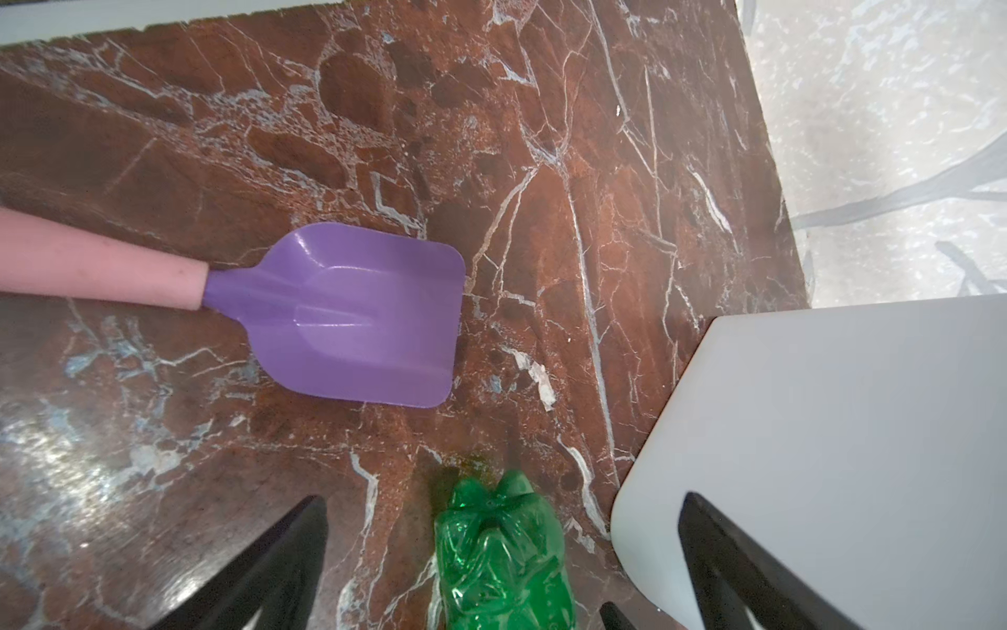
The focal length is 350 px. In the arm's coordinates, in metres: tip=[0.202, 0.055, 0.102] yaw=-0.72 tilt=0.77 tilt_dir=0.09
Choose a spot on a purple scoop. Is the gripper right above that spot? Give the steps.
Purple scoop: pixel (347, 305)
Spot straight below the gripper: (386, 435)
Offset right in the picture ≈ -0.021 m
Offset up in the picture ≈ 0.059 m
Picture right, in the arm's axes = (cos(yaw), sin(yaw)) = (cos(-0.72), sin(-0.72)) = (0.752, -0.659)
Picture up, in the arm's axes = (-sin(yaw), cos(yaw)) = (0.659, 0.752)
Move = offset right × picture right + offset up × picture up = -0.021 × (0.752, -0.659) + 0.059 × (0.659, 0.752) = (0.023, 0.058) m
New position = tip + move = (0.202, 0.055) + (0.023, 0.058) = (0.225, 0.113) m
Distance to move = √(0.023² + 0.058²) = 0.062 m
Lined up (within 0.02 m)? 0.062 ≥ 0.02, so no
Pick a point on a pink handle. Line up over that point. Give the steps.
Pink handle: pixel (113, 279)
Spot straight below the gripper: (386, 435)
Offset right in the picture ≈ -0.094 m
Offset up in the picture ≈ 0.063 m
Picture right, in the arm's axes = (cos(yaw), sin(yaw)) = (cos(-0.72), sin(-0.72)) = (0.752, -0.659)
Picture up, in the arm's axes = (-sin(yaw), cos(yaw)) = (0.659, 0.752)
Move = offset right × picture right + offset up × picture up = -0.094 × (0.752, -0.659) + 0.063 × (0.659, 0.752) = (-0.029, 0.109) m
New position = tip + move = (0.202, 0.055) + (-0.029, 0.109) = (0.173, 0.164) m
Distance to move = √((-0.029)² + 0.109²) = 0.113 m
Already lined up (within 0.02 m)? 0.113 ≥ 0.02, so no
